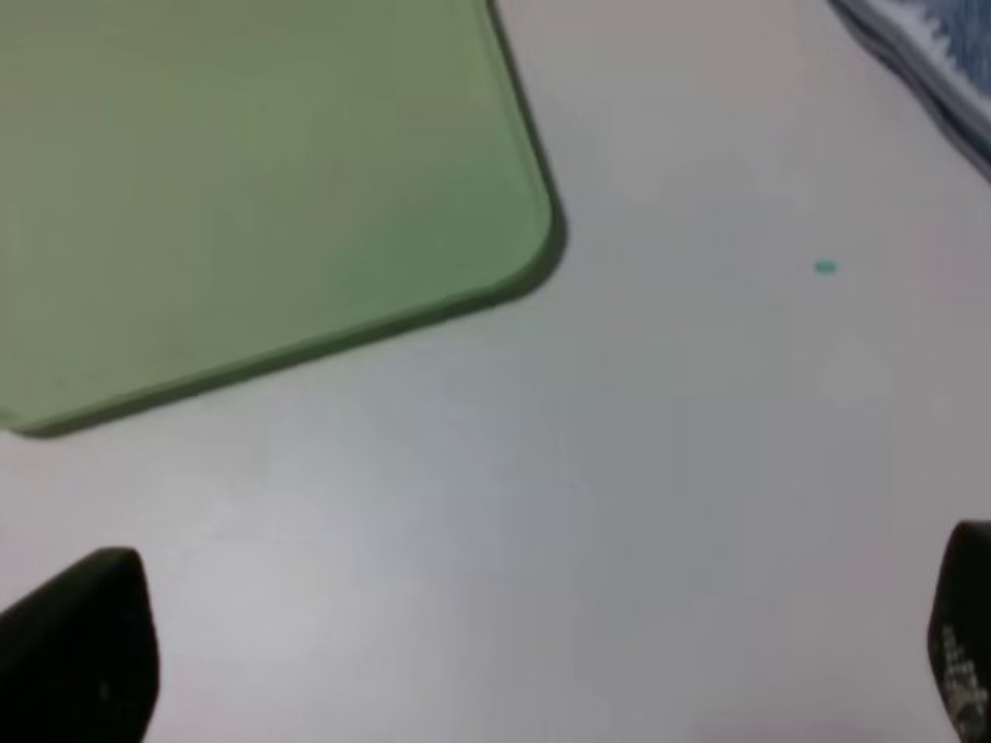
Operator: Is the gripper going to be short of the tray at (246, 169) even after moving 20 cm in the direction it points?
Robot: yes
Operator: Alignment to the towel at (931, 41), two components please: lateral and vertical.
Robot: Translate 17.3 cm to the right and 5.0 cm up.
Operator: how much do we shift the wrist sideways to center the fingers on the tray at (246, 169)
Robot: It's 11.4 cm to the left.
